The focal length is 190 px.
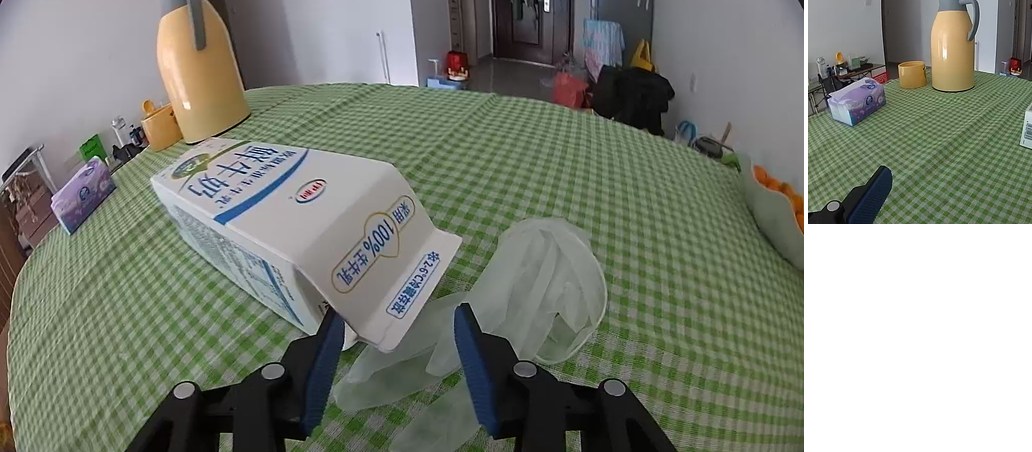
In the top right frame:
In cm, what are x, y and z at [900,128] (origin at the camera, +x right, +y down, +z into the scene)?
(-4.1, 3.5, 39.8)

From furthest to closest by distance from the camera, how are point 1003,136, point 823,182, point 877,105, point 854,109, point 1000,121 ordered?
point 877,105
point 854,109
point 1000,121
point 1003,136
point 823,182

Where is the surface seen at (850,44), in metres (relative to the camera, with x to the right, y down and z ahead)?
(-1.007, -0.912, 2.355)

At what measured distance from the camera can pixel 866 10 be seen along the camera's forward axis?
234.1 centimetres

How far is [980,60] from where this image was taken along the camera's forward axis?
280.3cm

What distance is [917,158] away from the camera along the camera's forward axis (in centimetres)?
30.6

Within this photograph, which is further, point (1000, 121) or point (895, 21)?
point (895, 21)

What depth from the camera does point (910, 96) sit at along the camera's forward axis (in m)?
0.56

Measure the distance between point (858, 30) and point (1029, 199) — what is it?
106.98 inches

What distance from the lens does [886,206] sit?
0.740ft

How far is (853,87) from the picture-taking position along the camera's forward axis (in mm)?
484

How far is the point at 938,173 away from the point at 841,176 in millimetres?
164

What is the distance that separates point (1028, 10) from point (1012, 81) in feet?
13.11

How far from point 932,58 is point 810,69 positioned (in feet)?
6.89

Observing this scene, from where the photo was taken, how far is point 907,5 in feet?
11.30

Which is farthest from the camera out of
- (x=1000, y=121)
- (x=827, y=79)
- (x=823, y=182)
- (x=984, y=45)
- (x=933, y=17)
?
(x=933, y=17)

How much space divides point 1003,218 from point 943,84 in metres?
0.44

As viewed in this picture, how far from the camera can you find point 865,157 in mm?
324

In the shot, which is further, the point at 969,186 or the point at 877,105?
the point at 877,105

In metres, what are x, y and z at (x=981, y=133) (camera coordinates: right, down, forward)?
(0.118, 0.042, 0.345)

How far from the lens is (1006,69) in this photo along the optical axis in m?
2.82

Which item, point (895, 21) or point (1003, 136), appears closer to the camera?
point (1003, 136)

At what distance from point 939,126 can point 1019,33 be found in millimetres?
3949
